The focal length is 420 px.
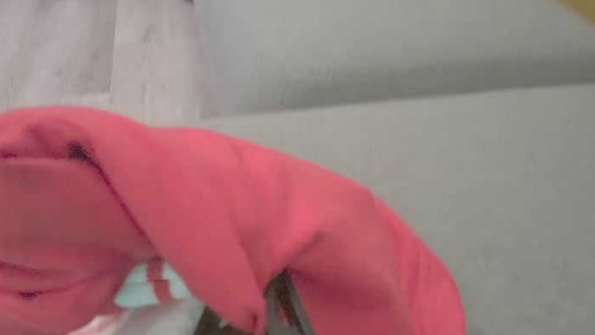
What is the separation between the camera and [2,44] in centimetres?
129.9

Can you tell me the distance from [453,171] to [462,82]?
337mm

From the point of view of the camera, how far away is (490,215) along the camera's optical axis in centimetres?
28.7

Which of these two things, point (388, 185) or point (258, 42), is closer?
point (388, 185)

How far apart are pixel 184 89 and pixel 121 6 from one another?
681mm

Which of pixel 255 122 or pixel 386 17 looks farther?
pixel 386 17

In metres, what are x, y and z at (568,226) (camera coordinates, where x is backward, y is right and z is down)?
(-0.284, 0.174, 0.039)

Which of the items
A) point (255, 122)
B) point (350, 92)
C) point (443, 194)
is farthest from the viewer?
point (350, 92)

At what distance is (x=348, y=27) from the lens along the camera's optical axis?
60.5 centimetres

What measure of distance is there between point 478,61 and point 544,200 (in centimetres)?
36.2

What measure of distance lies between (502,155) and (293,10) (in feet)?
1.33

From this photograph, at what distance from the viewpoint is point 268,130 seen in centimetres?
36.1

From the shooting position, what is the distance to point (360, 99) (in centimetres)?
58.7

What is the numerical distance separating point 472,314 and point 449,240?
52 mm

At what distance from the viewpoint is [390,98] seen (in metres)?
0.60

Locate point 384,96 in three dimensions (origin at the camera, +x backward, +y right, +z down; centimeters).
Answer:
(-59.1, 11.3, -9.1)

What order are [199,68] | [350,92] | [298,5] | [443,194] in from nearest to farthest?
1. [443,194]
2. [350,92]
3. [298,5]
4. [199,68]

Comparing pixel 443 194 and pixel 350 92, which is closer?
pixel 443 194

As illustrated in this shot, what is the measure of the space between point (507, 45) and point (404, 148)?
380 mm

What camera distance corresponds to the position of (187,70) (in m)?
1.25

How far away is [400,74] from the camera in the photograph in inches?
23.25

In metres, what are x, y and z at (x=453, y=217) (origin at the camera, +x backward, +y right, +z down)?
(-0.283, 0.101, 0.033)

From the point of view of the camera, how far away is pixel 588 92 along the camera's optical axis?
1.525 feet
